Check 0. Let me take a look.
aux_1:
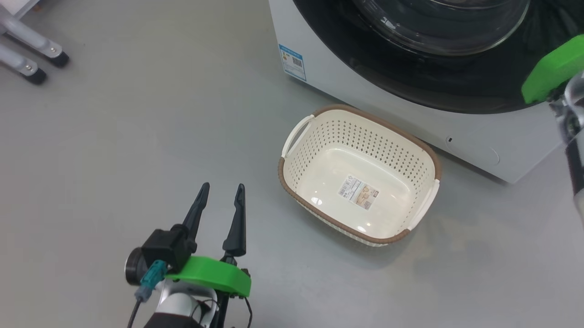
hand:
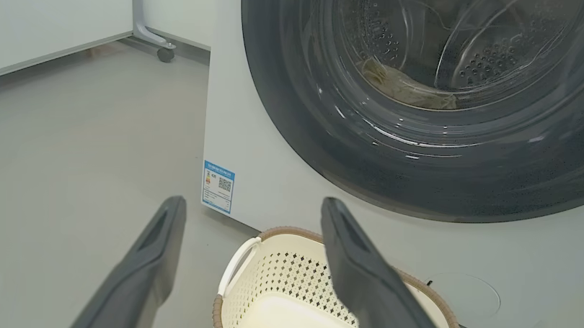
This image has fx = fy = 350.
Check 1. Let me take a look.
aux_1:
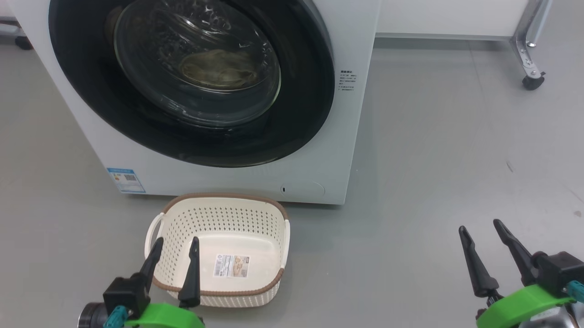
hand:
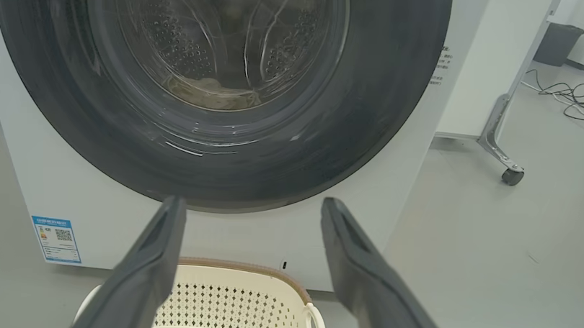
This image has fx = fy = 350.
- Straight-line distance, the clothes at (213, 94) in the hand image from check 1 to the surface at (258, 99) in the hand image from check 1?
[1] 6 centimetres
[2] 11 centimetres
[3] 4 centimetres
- 1
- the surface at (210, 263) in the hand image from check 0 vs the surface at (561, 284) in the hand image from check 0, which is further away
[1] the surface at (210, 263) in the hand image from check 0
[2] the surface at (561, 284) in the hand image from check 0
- 1
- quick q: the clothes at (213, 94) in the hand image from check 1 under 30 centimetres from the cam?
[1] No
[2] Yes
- 1
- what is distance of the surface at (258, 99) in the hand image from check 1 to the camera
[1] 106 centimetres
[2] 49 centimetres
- 2
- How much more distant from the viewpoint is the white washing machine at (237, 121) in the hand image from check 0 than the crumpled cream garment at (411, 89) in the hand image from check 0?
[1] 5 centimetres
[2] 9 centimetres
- 2
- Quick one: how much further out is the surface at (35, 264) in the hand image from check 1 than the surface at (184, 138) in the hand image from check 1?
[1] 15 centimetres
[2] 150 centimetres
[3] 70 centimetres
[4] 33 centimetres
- 1
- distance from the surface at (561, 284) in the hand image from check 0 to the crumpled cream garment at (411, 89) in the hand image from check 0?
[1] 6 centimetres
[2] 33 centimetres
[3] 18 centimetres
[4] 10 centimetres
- 2
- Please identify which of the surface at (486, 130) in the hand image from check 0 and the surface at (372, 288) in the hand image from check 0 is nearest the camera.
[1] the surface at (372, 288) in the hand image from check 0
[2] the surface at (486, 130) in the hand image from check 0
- 1
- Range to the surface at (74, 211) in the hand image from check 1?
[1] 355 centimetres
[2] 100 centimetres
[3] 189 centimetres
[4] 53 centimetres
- 4
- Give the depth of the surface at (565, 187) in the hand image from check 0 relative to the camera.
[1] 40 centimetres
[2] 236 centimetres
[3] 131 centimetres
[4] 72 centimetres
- 1
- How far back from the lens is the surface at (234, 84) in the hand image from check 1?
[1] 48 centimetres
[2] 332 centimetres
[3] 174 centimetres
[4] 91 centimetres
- 1
